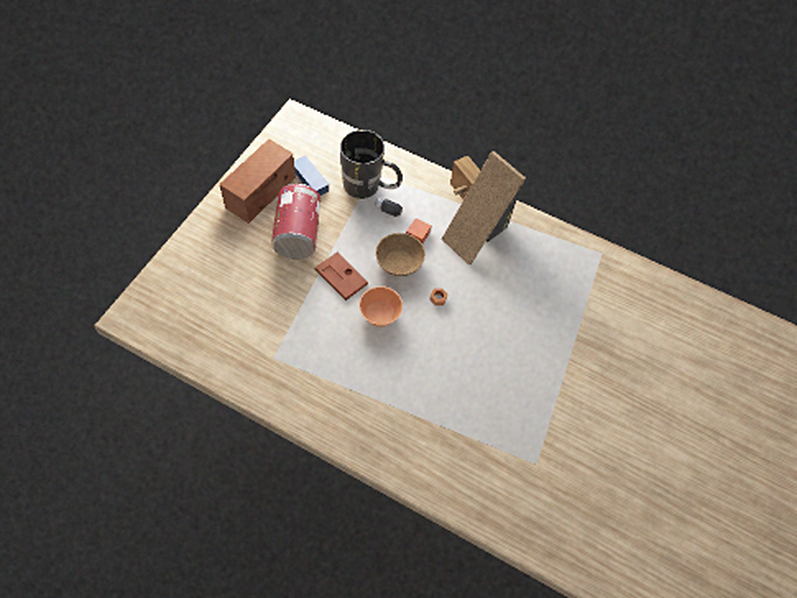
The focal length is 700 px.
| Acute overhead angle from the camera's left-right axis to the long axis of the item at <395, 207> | 24 deg |
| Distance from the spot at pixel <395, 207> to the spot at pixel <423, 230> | 6.6 cm |
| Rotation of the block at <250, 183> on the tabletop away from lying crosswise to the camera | 55 deg |
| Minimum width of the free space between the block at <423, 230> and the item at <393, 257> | 1.2 cm |
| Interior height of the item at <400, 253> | 2.6 cm |
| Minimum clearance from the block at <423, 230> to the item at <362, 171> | 6.3 cm |
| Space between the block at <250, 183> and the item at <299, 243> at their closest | 2.3 cm |
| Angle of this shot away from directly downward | 30 deg |
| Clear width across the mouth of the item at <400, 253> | 8.0 cm |
